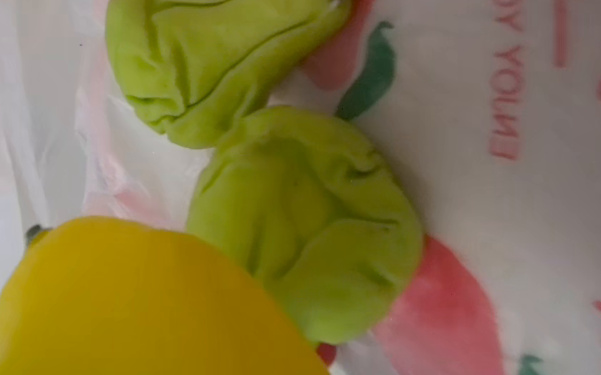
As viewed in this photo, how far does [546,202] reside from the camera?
12.0 cm

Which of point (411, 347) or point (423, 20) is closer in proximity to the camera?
point (423, 20)

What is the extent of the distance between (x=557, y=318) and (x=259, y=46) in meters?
0.09

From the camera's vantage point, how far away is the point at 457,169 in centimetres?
13.4

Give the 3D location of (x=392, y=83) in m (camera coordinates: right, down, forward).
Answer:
(0.023, -0.027, 0.139)

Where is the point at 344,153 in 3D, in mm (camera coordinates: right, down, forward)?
(10, -9, 130)

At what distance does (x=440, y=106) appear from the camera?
130 mm

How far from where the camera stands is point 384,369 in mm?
183

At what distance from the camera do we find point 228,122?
0.15m

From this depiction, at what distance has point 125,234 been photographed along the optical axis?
3.17 inches

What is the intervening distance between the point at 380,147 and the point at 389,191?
1.8 cm

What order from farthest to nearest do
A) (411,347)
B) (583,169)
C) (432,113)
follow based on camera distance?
(411,347) → (432,113) → (583,169)

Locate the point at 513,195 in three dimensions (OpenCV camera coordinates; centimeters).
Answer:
(4.5, 0.1, 12.5)

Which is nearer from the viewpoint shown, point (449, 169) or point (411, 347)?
point (449, 169)

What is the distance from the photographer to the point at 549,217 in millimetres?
121

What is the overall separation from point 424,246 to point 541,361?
0.03m

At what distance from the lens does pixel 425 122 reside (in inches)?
5.32

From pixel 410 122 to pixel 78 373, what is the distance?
0.337ft

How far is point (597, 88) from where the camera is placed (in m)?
0.10

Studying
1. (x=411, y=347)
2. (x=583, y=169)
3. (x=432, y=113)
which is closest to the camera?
(x=583, y=169)

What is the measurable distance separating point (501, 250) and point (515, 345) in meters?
0.02

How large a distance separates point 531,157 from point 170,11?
0.313ft

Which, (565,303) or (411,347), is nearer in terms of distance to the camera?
(565,303)
